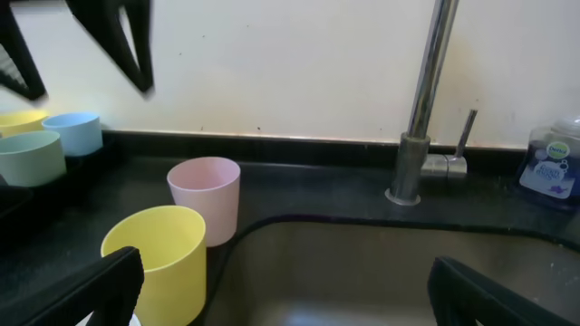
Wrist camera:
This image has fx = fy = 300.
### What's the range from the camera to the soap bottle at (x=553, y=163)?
about 0.385 m

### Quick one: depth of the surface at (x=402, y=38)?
about 0.420 m

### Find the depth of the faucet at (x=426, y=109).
about 0.357 m

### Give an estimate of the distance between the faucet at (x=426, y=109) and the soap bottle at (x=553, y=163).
about 0.194 m

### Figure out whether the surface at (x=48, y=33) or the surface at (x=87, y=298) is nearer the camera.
the surface at (x=87, y=298)

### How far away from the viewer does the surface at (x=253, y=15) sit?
about 0.423 m

